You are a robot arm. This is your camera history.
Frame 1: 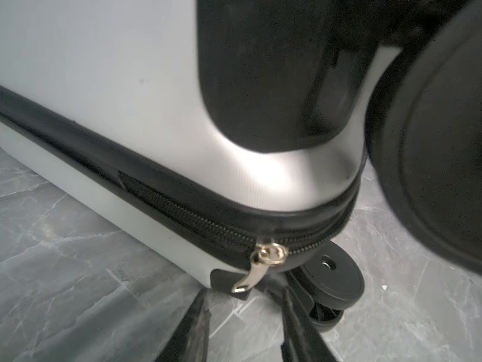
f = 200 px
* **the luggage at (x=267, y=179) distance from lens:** 0.08 meters
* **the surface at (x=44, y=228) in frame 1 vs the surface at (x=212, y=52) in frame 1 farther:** the surface at (x=44, y=228) in frame 1
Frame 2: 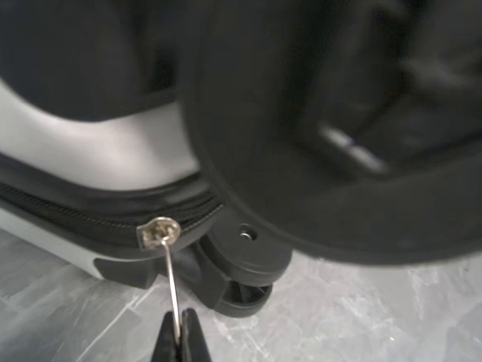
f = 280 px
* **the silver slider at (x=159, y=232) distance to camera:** 0.11 meters
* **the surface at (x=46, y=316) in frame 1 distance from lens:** 0.15 meters
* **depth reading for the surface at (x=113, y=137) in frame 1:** 0.09 meters
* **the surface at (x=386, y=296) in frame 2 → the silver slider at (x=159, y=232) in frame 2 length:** 0.20 meters
